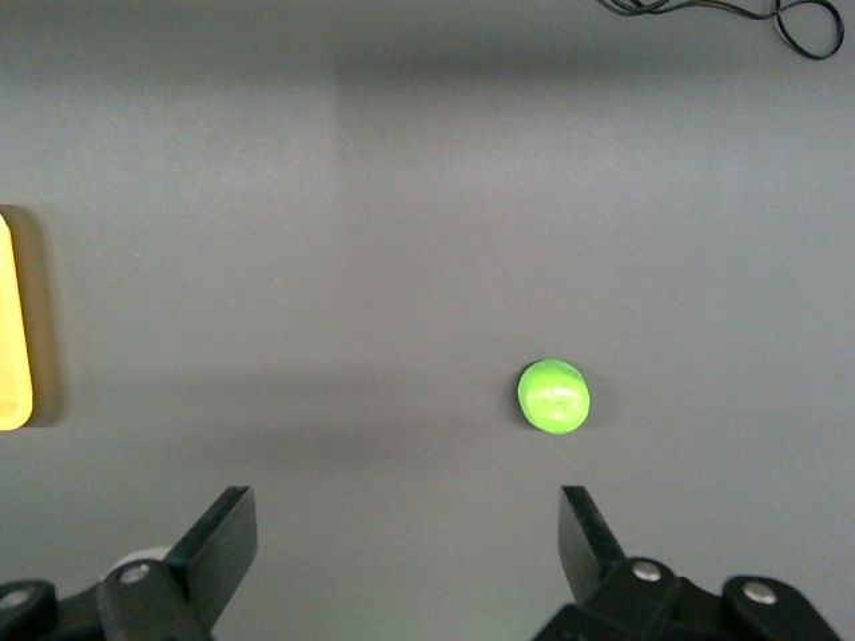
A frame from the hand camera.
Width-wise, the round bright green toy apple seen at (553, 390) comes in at 7.1 centimeters.
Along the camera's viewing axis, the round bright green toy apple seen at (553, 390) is 53.2 centimeters out.
